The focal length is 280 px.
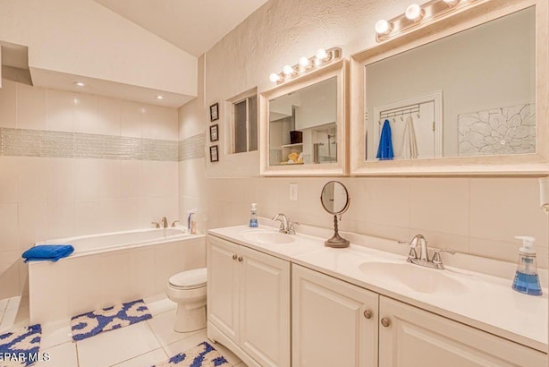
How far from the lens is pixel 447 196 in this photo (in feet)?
4.11

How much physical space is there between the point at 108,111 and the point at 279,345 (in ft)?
10.5

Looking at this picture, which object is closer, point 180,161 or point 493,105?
point 493,105

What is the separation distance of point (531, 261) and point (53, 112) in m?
3.95

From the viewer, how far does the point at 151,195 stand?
3.59 meters

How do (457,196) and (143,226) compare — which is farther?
(143,226)

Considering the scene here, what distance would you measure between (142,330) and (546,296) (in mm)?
2461

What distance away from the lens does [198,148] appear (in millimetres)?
3273

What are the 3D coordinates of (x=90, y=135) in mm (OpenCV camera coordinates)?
(-2122, -552, 3164)

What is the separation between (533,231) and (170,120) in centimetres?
374

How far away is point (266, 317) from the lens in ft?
4.95

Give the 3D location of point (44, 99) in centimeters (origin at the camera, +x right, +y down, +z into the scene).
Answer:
(-243, -88, 289)

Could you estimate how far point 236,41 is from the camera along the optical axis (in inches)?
102

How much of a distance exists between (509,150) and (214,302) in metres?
1.88

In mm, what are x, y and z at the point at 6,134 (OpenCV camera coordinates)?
(-2675, -487, 2727)

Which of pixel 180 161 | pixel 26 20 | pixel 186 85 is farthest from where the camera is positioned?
pixel 180 161

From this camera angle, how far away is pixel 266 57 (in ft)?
7.45

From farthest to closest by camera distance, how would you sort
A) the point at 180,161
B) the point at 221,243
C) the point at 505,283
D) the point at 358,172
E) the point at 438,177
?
the point at 180,161, the point at 221,243, the point at 358,172, the point at 438,177, the point at 505,283

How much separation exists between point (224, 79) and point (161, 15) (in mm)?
796

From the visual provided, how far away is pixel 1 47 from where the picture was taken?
7.45ft

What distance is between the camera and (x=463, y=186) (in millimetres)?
1205

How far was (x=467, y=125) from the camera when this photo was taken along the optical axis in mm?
1177

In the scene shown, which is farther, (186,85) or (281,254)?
(186,85)
